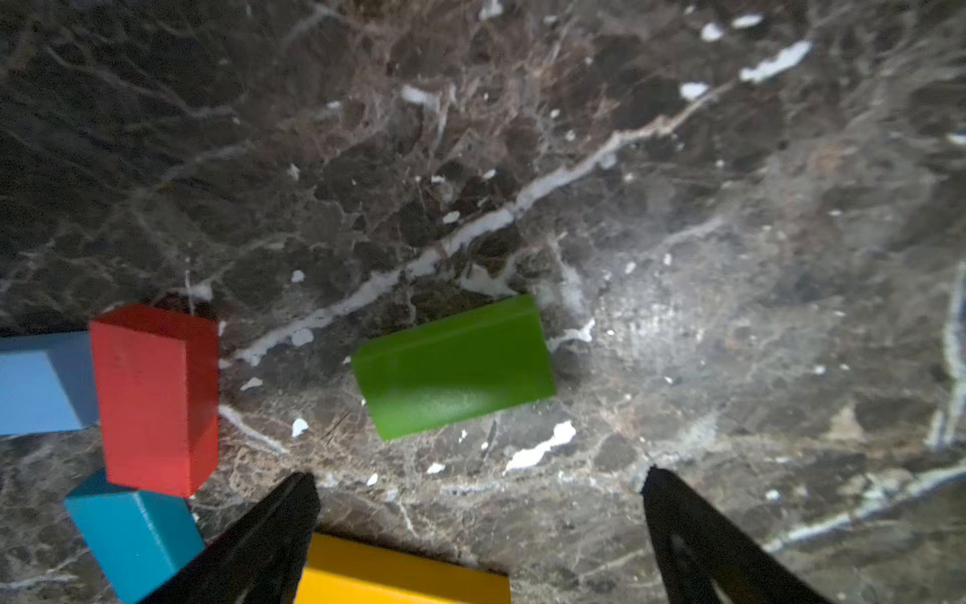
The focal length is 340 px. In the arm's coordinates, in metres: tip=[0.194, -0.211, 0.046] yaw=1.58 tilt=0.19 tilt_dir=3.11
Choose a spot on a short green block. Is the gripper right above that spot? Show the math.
Short green block: at (454, 366)
Going straight down, the gripper lands at: (474, 411)
Offset right in the image ≈ -0.007 m
Offset up in the image ≈ 0.027 m
Image right, in the arm's axes = (cos(yaw), sin(yaw)) = (cos(1.58), sin(1.58)) = (-0.009, 1.000)
Image up, in the arm's axes = (-sin(yaw), cos(yaw)) = (-1.000, -0.009)
Move = offset right × image right + offset up × image up = -0.007 × (-0.009, 1.000) + 0.027 × (-1.000, -0.009) = (-0.027, -0.007) m
Goal = tip + move = (0.194, -0.211) + (-0.027, -0.007) = (0.167, -0.218) m
Distance to move = √((-0.027)² + (-0.007)²) = 0.028 m
Lined up (within 0.02 m)? 0.028 ≥ 0.02, so no
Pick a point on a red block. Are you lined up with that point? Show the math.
Red block: at (156, 398)
Going straight down, the gripper lands at: (474, 411)
Offset right in the image ≈ -0.105 m
Offset up in the image ≈ 0.013 m
Image right, in the arm's axes = (cos(yaw), sin(yaw)) = (cos(1.58), sin(1.58)) = (-0.009, 1.000)
Image up, in the arm's axes = (-sin(yaw), cos(yaw)) = (-1.000, -0.009)
Move = offset right × image right + offset up × image up = -0.105 × (-0.009, 1.000) + 0.013 × (-1.000, -0.009) = (-0.012, -0.105) m
Goal = tip + move = (0.194, -0.211) + (-0.012, -0.105) = (0.182, -0.316) m
Distance to move = √((-0.012)² + (-0.105)²) = 0.106 m
Lined up (within 0.02 m)? 0.106 ≥ 0.02, so no
